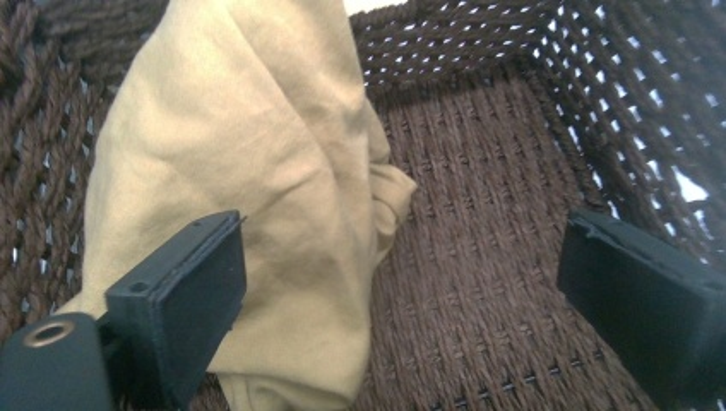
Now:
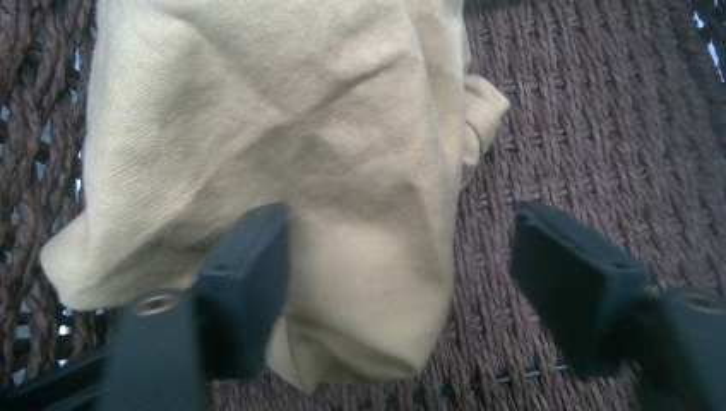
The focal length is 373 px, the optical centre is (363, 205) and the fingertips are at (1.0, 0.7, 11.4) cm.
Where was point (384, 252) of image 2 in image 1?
[318, 312]
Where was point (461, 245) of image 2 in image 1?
[394, 298]
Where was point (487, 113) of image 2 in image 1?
[398, 194]
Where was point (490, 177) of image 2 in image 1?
[415, 239]
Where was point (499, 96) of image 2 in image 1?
[407, 180]
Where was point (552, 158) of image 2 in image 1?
[462, 220]
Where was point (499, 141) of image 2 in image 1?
[420, 210]
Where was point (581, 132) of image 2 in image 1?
[483, 199]
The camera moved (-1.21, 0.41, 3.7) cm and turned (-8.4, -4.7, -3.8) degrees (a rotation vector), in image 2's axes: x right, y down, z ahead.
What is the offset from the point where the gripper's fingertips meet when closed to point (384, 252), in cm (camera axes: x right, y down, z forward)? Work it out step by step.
In image 1: (318, 312)
Lens distortion: small
With the camera's turn undone = (318, 312) rotated by (8.4, 4.7, 3.8) degrees = (345, 252)
Shift in x = 345 − 384 = -39 px
Pixels from centre = 345 − 363 = -18 px
Depth = (focal length × move right − pixels from centre × move ahead) / shift = (373 × (-1.21) − (-18) × 3.7) / (-39) = (-451.33 − (-66.6)) / (-39) = -384.73 / (-39) = 9.9 cm
Right of the camera = (x − centre x) × depth / focal length = (384 − 363) × 9.9 / 373 = 0.6 cm
Down from the camera = (y − centre y) × depth / focal length = (252 − 205) × 9.9 / 373 = 1.2 cm
From the fingertips = (right, down, depth) − fingertips = (0.6, 1.2, 9.9) − (1.0, 0.7, 11.4) = (-0.4, 0.5, -1.5) cm
Between the fingers? yes
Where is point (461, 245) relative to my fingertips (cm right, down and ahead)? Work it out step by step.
In image 1: (394, 298)
Lens distortion: small
With the camera's turn undone = (394, 298) rotated by (8.4, 4.7, 3.8) degrees = (420, 245)
Shift in x = 420 − 461 = -41 px
Pixels from centre = 420 − 363 = 57 px
Depth = (focal length × move right − pixels from centre × move ahead) / shift = (373 × (-1.21) − 57 × 3.7) / (-41) = (-451.33 − 210.9) / (-41) = -662.23 / (-41) = 16.2 cm
Right of the camera = (x − centre x) × depth / focal length = (461 − 363) × 16.2 / 373 = 4.3 cm
Down from the camera = (y − centre y) × depth / focal length = (245 − 205) × 16.2 / 373 = 1.7 cm
From the fingertips = (right, down, depth) − fingertips = (4.3, 1.7, 16.2) − (1.0, 0.7, 11.4) = (3.3, 1.0, 4.8) cm
Between the fingers? no
